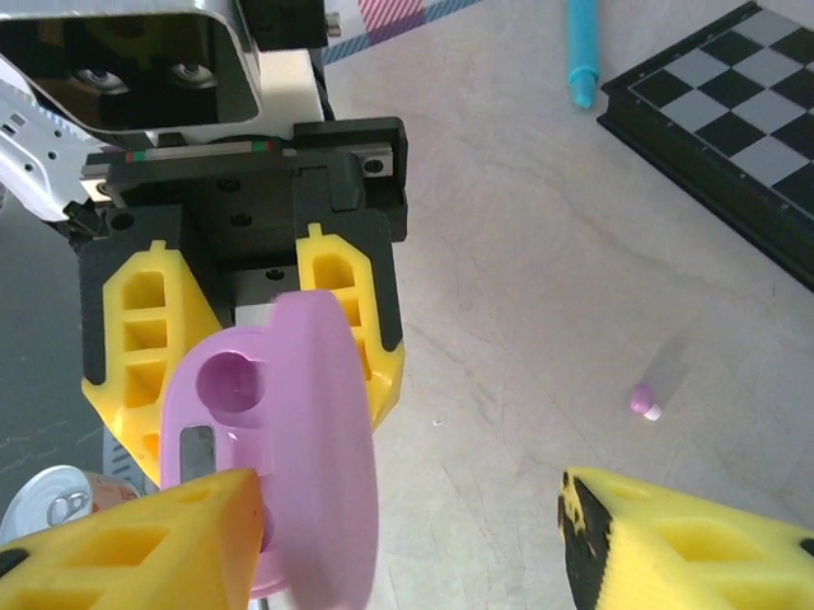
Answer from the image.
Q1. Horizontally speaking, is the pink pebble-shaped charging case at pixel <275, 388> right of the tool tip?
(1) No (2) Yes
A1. (1)

